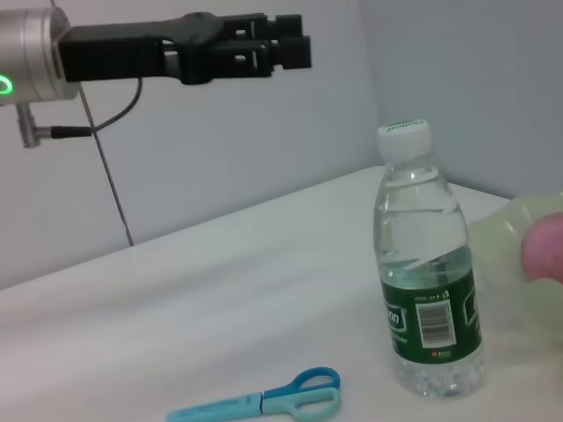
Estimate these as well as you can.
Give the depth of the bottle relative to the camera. 393 millimetres
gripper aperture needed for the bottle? 57 millimetres
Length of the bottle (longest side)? 180 millimetres
